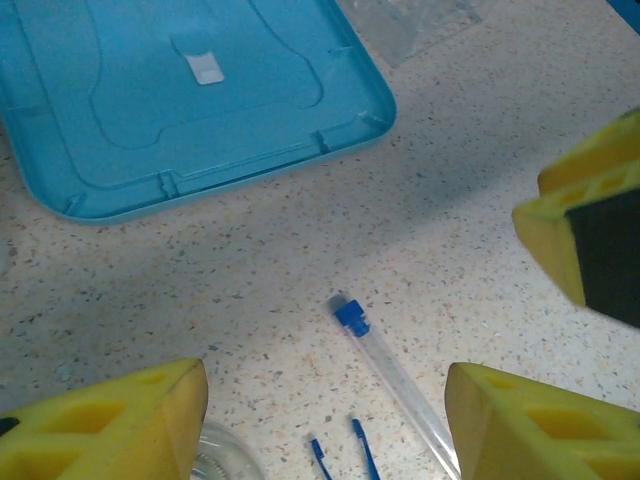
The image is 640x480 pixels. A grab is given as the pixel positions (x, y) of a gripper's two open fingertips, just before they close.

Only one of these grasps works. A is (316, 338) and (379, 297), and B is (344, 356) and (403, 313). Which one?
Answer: A

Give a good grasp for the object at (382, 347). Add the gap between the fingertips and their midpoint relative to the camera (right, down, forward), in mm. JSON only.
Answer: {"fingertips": [[315, 348], [383, 293]], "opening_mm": 56, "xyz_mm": [19, 48, 235]}

